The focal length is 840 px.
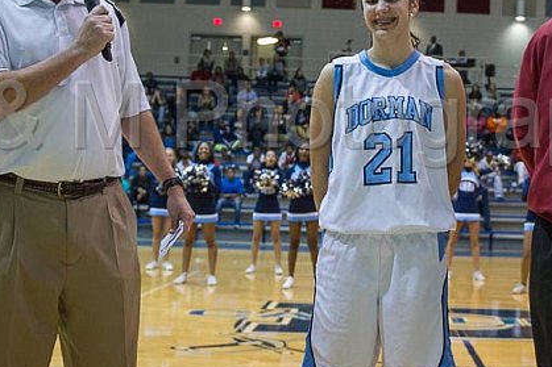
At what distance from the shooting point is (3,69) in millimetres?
2506

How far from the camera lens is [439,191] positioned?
2809mm

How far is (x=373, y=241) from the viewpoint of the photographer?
2.76 m

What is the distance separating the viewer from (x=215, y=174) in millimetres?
11289

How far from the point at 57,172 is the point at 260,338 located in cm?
439

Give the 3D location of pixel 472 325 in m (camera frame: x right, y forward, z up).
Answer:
(1.75, 7.44, -1.26)

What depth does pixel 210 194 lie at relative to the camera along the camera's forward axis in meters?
10.6

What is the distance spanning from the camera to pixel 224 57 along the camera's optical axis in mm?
23394

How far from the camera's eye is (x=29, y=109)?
2523 mm

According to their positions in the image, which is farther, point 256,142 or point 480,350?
point 256,142

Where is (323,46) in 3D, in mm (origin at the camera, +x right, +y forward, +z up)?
(1326, 23302, 3813)

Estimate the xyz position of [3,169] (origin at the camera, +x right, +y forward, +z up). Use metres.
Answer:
(-0.76, 2.53, 0.05)

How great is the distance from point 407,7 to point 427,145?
49 cm

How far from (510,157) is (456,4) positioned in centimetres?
807

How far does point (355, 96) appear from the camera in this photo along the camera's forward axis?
289 cm

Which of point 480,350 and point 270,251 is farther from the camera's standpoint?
point 270,251

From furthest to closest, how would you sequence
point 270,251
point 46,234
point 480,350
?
point 270,251, point 480,350, point 46,234

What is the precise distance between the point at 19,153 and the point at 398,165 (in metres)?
1.16

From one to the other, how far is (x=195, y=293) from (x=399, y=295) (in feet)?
22.0

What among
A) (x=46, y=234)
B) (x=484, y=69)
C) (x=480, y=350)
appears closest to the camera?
(x=46, y=234)

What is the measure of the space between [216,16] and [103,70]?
2155 centimetres

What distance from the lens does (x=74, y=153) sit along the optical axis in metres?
2.53

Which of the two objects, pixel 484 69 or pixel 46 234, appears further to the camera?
pixel 484 69
